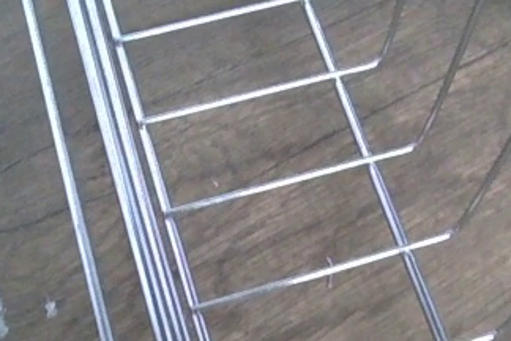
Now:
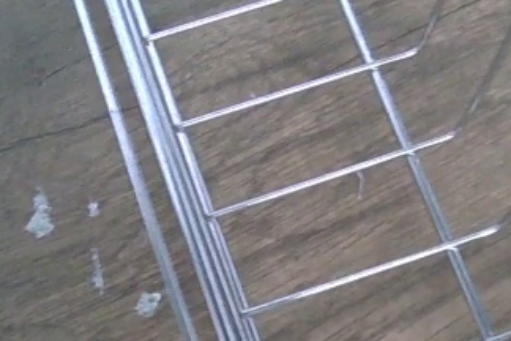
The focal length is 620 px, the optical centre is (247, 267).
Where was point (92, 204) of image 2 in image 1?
[49, 304]
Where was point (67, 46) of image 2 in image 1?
[22, 139]
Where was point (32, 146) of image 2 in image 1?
out of view
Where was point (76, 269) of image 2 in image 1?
out of view
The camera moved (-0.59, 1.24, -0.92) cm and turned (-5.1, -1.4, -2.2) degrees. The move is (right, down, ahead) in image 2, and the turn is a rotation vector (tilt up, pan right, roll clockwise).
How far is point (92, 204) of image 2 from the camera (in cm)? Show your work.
Same point in image 1: (49, 304)
Lens distortion: small
Without the rotation = (49, 304) rotated by (5.1, 1.4, 2.2) degrees = (66, 241)
Shift in y = 241 − 204 = 37 px
Pixels from centre = 241 − 267 = -26 px
Depth = (focal length × move down − pixels from centre × move ahead) ÷ shift = (620 × 1.24 − (-26) × (-0.92)) ÷ 37 = (768.8 − 23.92) ÷ 37 = 744.88 ÷ 37 = 20.1 cm
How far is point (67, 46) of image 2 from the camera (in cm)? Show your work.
Same point in image 1: (22, 139)
Lens distortion: small
Without the rotation = (22, 139) rotated by (5.1, 1.4, 2.2) degrees = (40, 73)
Shift in x = 40 − 67 = -27 px
Pixels from centre = 40 − 247 = -207 px
Depth = (focal length × move right − pixels from centre × move ahead) ÷ shift = (620 × (-0.59) − (-207) × (-0.92)) ÷ (-27) = (-365.8 − 190.44) ÷ (-27) = -556.24 ÷ (-27) = 20.6 cm
